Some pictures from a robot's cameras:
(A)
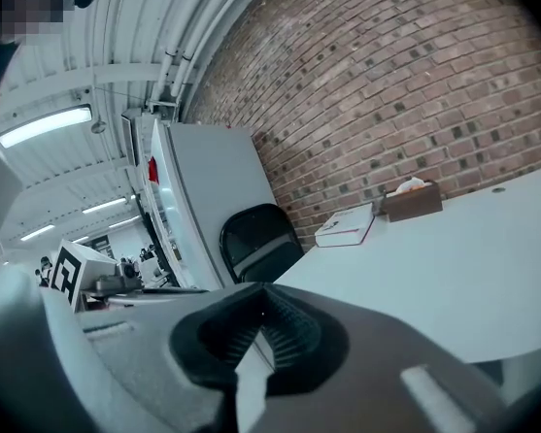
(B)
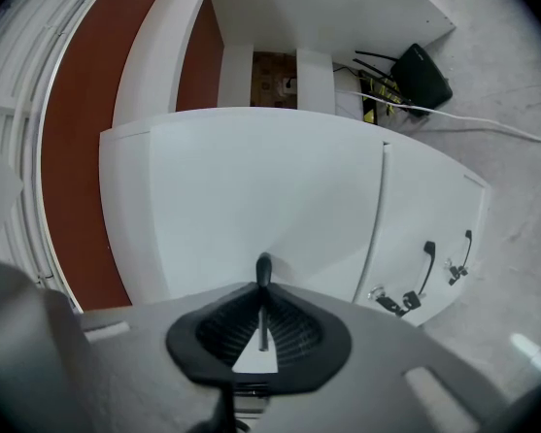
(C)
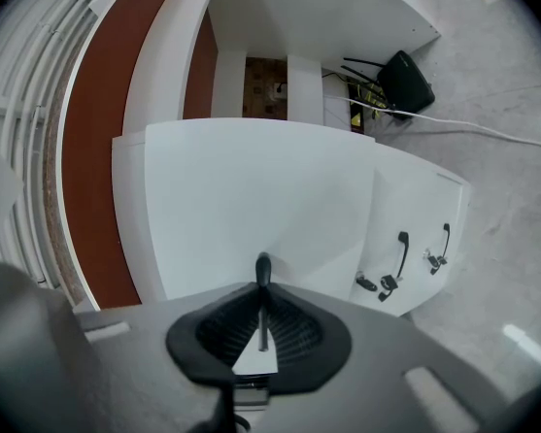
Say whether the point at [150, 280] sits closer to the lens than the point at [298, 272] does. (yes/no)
no
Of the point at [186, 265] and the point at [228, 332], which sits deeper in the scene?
the point at [186, 265]
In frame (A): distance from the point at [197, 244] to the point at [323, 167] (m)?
0.707 m
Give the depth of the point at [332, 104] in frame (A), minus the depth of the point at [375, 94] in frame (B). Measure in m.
0.204 m
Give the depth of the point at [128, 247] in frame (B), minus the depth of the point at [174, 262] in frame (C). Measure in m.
0.029 m
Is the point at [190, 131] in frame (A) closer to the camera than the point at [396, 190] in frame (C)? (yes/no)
no
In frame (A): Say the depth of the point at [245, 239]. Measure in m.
0.655 m
